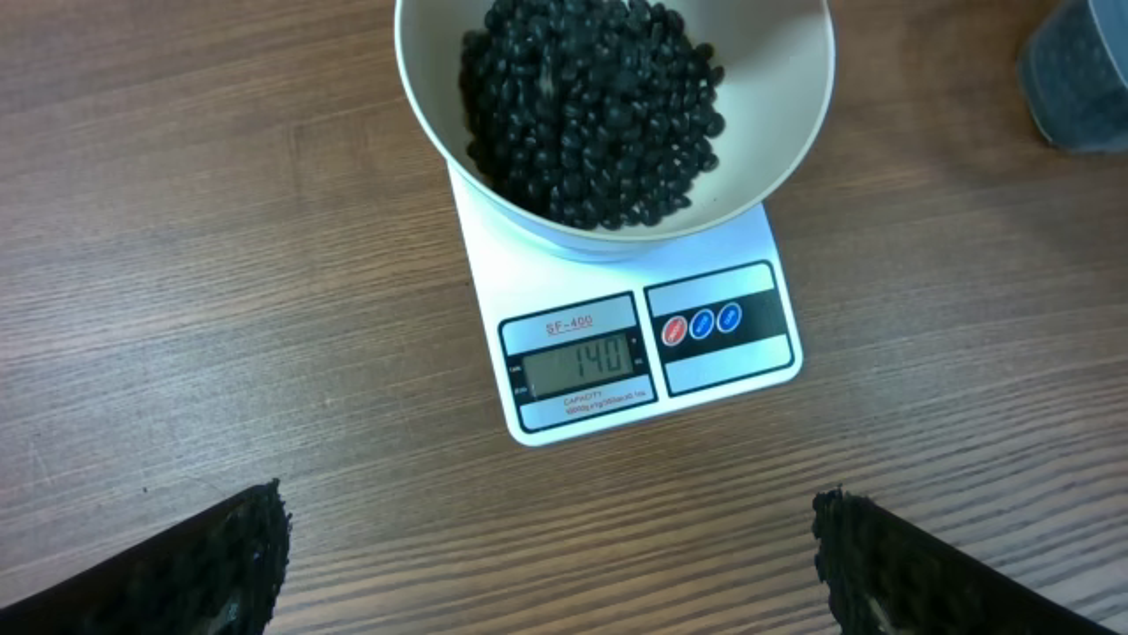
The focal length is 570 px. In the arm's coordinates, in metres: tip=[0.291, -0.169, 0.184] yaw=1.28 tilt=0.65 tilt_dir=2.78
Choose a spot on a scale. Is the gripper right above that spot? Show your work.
Scale: pixel (637, 337)
Going straight down, the gripper lands at: (541, 462)
Offset right in the image ≈ 0.046 m
Offset up in the image ≈ 0.061 m
Image right, in the arm's axes = (cos(yaw), sin(yaw)) = (cos(1.28), sin(1.28)) = (0.287, 0.958)
Image up, in the arm's axes = (-sin(yaw), cos(yaw)) = (-0.958, 0.287)
Move = offset right · image right + offset up · image up = 0.046 · (0.287, 0.958) + 0.061 · (-0.958, 0.287) = (-0.045, 0.062) m
Goal = tip + move = (0.291, -0.169) + (-0.045, 0.062) = (0.246, -0.107) m
Distance to move = √((-0.045)² + 0.062²) = 0.077 m
Lined up (within 0.02 m)? 0.077 ≥ 0.02, so no
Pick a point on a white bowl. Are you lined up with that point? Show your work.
White bowl: pixel (769, 36)
Going straight down, the gripper lands at: (541, 462)
Offset right in the image ≈ 0.096 m
Offset up in the image ≈ 0.188 m
Image right, in the arm's axes = (cos(yaw), sin(yaw)) = (cos(1.28), sin(1.28)) = (0.287, 0.958)
Image up, in the arm's axes = (-sin(yaw), cos(yaw)) = (-0.958, 0.287)
Move = offset right · image right + offset up · image up = 0.096 · (0.287, 0.958) + 0.188 · (-0.958, 0.287) = (-0.153, 0.146) m
Goal = tip + move = (0.291, -0.169) + (-0.153, 0.146) = (0.138, -0.023) m
Distance to move = √((-0.153)² + 0.146²) = 0.211 m
Lined up (within 0.02 m)? 0.211 ≥ 0.02, so no
